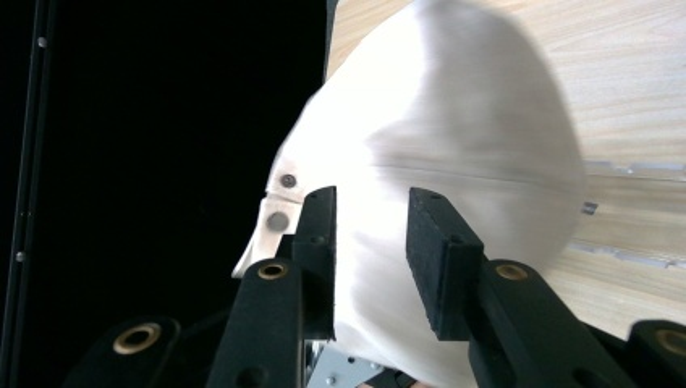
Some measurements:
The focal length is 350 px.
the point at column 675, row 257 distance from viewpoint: 0.266 meters
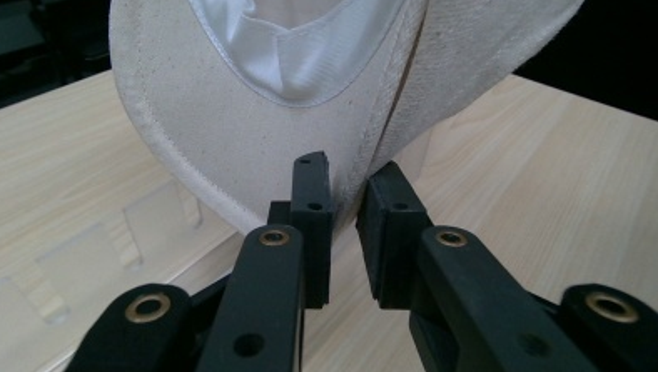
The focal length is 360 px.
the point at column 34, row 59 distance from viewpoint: 1.242 meters
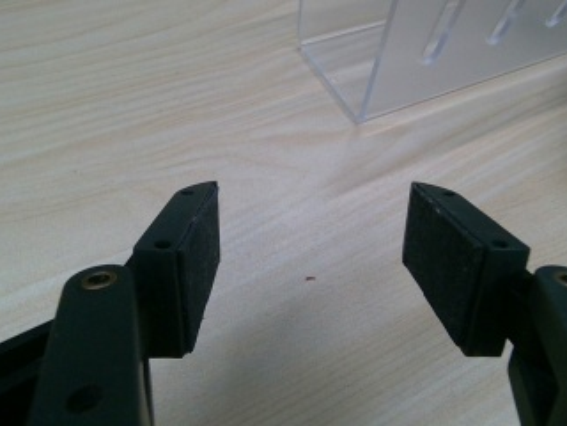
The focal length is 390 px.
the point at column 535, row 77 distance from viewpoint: 0.214 meters
